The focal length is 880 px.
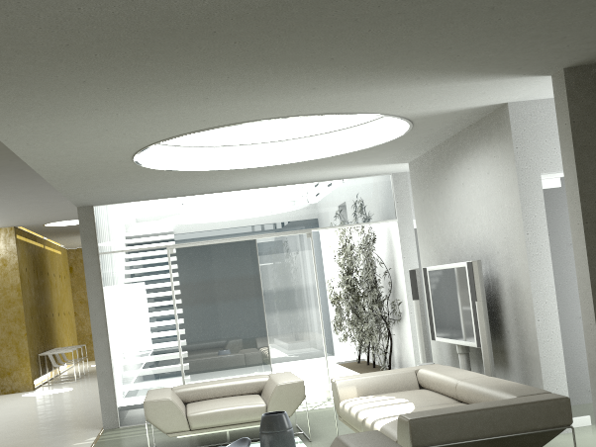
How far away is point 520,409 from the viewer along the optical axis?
523cm

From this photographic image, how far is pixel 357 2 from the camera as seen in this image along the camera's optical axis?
4.12 meters

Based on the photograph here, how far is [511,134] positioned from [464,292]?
161cm

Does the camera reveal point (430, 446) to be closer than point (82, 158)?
Yes

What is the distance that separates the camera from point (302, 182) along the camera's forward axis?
10.9m

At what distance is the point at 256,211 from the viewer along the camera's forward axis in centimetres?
1085

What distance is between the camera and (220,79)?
523 cm

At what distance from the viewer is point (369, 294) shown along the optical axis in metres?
11.4

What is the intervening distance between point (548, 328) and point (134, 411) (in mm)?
5425

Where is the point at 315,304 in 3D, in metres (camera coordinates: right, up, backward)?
(0.21, -1.00, -10.80)

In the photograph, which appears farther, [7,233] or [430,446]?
[7,233]

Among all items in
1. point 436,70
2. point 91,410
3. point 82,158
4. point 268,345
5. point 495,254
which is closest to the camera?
point 436,70

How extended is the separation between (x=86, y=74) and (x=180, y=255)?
6.01m

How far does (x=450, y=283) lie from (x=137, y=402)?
4285 millimetres

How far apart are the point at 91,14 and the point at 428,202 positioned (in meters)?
6.32

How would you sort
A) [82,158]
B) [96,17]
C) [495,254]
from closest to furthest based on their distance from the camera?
1. [96,17]
2. [82,158]
3. [495,254]

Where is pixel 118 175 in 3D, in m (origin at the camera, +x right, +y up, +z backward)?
(-1.73, 0.46, -8.46)

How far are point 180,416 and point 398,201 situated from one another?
14.7 feet

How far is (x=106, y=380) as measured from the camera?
1043cm

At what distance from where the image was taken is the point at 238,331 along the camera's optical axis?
10.6 metres

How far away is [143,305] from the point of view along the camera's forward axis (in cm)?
1056

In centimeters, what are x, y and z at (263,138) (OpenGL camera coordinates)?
(-35, 86, -902)

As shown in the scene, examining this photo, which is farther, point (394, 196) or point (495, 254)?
point (394, 196)
